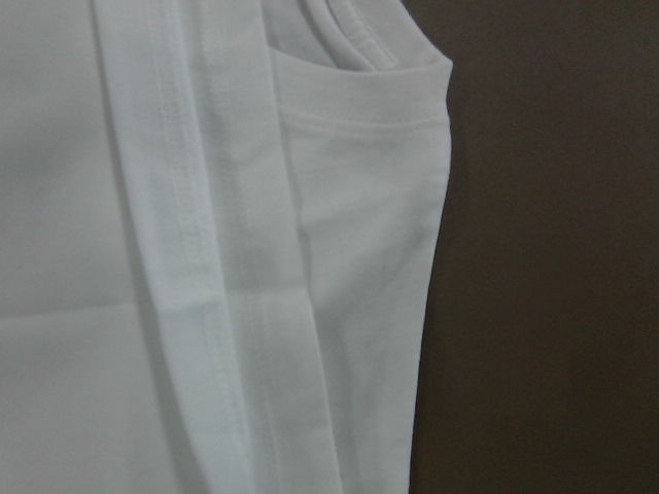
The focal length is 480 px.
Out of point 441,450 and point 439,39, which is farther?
point 439,39

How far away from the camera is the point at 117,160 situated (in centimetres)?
16.7

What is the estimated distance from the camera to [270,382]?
0.165m

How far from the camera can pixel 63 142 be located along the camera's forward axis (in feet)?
0.540

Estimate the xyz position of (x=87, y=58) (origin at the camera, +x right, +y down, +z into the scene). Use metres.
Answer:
(-0.087, -0.067, 0.169)

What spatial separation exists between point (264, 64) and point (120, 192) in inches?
2.77

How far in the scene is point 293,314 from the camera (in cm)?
16.9

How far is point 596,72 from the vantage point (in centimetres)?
20.6

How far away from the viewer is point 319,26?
18.5 cm

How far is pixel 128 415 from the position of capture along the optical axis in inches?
6.17

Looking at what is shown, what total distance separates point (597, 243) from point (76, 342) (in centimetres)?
20.1

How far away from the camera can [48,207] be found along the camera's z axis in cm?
16.2

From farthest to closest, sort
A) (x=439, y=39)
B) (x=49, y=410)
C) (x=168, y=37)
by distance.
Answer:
(x=439, y=39), (x=168, y=37), (x=49, y=410)

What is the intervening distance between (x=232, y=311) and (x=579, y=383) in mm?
138

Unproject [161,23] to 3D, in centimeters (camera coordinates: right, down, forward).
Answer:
(-6.2, -8.2, 17.4)

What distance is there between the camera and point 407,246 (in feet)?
0.586

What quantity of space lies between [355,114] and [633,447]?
0.171m

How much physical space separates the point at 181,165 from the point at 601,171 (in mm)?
170

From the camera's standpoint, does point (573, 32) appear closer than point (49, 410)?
No

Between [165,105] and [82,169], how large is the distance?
36mm

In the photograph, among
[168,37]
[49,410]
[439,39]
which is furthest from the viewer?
[439,39]

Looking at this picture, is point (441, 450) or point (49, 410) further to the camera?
point (441, 450)

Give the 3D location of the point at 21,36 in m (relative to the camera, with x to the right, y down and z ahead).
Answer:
(-0.109, -0.073, 0.166)
